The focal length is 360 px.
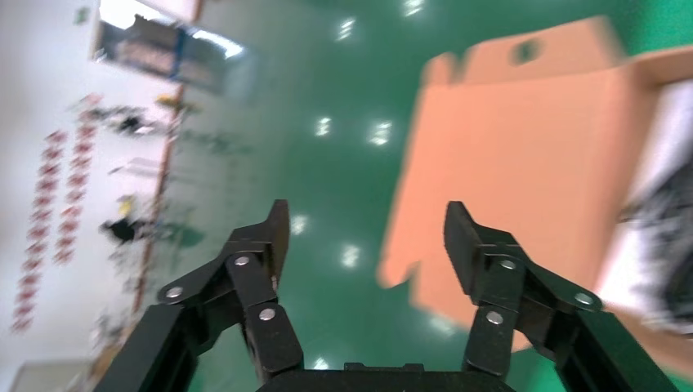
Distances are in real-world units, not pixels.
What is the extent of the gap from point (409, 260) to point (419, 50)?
1.012 feet

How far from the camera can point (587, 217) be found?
1.003 feet

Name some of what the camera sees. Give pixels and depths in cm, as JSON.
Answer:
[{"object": "lid", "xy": [523, 163], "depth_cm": 35.0}]

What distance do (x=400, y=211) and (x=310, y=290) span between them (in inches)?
10.54

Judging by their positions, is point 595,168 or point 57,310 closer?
point 595,168

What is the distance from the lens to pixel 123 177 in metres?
4.020

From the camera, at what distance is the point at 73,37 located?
3483 mm

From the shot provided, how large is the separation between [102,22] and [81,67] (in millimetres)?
524

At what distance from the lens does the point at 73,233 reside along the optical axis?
3.903 meters

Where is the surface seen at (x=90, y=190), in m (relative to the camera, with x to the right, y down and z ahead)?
(-2.839, -0.105, 3.892)

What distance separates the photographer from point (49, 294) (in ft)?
12.902

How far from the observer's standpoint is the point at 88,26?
3511mm

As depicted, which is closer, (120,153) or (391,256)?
(391,256)

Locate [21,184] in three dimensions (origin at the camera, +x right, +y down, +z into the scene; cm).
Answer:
(-330.4, -16.3, 357.4)

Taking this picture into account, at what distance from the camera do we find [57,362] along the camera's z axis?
4.131 meters

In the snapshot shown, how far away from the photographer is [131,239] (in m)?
4.202

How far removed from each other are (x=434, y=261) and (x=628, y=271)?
178 mm

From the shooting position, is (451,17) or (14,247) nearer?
(451,17)
